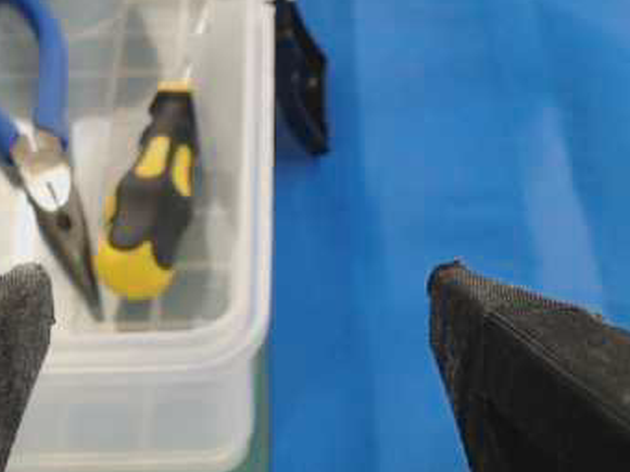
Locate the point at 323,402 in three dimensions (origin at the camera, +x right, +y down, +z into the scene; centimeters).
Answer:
(0.2, 5.0, 35.4)

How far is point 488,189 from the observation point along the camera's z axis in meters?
0.411

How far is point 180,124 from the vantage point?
0.407 meters

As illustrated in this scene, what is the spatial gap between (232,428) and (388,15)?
0.710 ft

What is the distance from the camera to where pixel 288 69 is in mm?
393

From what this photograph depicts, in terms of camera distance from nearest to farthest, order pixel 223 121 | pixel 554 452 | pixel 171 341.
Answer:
pixel 554 452 → pixel 171 341 → pixel 223 121

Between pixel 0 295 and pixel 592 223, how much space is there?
0.289 metres

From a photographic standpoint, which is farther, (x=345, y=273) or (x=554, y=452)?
(x=345, y=273)

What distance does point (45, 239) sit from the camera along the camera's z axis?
39.6 centimetres

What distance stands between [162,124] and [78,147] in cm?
3.9

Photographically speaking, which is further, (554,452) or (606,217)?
(606,217)

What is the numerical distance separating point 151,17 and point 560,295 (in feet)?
0.668

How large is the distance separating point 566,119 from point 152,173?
0.501ft

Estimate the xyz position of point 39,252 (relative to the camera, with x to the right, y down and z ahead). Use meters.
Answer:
(-0.093, 0.006, 0.394)

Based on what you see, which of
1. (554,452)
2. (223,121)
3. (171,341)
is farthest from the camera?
(223,121)

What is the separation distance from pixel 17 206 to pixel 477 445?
0.293 meters

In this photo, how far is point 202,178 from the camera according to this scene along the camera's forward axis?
1.352 feet

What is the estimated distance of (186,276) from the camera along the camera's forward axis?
387 mm

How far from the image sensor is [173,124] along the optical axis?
40.6 cm

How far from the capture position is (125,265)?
1.182 ft

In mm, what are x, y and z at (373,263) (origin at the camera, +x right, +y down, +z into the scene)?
(19, 9, 389)

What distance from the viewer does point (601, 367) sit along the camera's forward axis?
0.383 feet

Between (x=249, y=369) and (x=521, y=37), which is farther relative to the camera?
(x=521, y=37)
